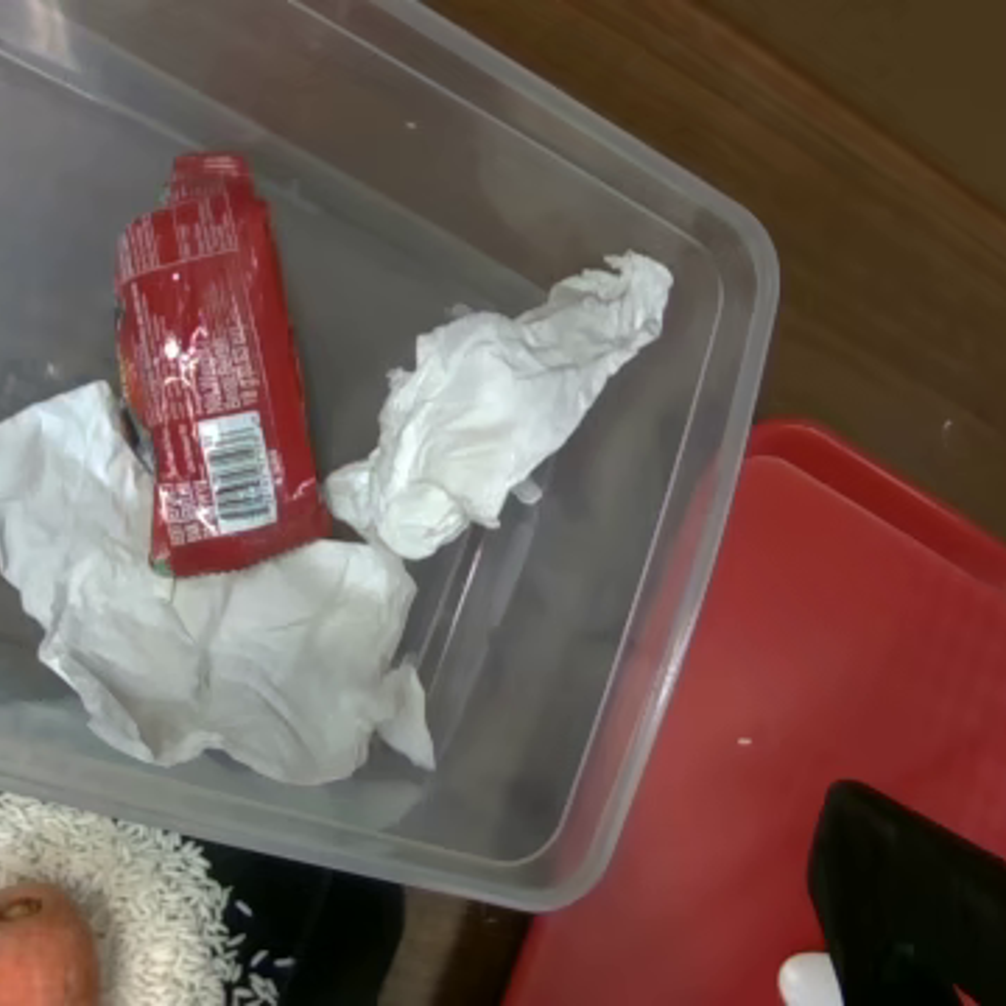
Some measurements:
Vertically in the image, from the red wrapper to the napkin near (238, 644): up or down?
down
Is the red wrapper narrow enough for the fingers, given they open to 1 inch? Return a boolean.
false
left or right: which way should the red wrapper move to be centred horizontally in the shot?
right
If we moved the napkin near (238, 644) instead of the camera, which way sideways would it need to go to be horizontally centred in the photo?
right
